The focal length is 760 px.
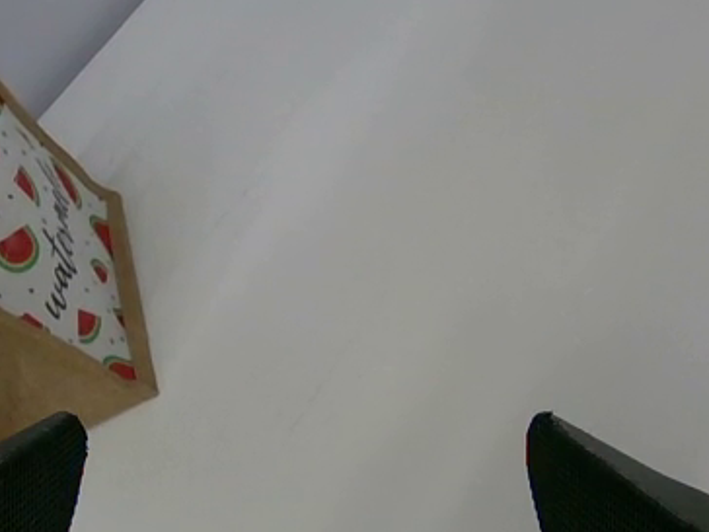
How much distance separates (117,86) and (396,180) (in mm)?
358

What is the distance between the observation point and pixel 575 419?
404mm

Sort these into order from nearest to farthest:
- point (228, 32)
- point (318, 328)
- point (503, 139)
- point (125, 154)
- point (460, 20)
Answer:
point (318, 328) → point (503, 139) → point (460, 20) → point (125, 154) → point (228, 32)

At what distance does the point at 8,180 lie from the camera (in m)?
0.473

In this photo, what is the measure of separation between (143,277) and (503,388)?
30.4 cm

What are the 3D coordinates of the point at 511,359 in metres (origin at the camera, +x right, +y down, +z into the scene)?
(0.089, 0.054, 0.438)

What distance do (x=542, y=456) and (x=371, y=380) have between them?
1.073ft

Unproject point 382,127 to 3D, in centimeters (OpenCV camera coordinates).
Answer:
(2.0, -10.3, 58.7)

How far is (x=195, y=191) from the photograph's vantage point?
0.625 metres

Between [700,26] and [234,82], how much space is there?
37.2cm

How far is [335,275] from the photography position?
0.521m

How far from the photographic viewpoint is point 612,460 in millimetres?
114

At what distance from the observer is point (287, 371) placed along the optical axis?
49.0cm

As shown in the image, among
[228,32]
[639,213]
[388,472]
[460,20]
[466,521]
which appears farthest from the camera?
[228,32]

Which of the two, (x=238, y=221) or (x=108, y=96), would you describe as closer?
(x=238, y=221)

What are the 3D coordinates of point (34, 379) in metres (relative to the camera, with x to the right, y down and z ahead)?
(-0.206, 0.072, 0.474)

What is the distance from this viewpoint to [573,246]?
0.468m

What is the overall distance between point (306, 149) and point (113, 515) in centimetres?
30.7

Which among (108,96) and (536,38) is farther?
(108,96)

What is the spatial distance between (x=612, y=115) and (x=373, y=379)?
233 mm

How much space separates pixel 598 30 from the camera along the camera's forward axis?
56.2 cm

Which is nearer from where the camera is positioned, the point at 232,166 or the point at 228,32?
the point at 232,166

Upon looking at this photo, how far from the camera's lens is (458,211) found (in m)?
0.514
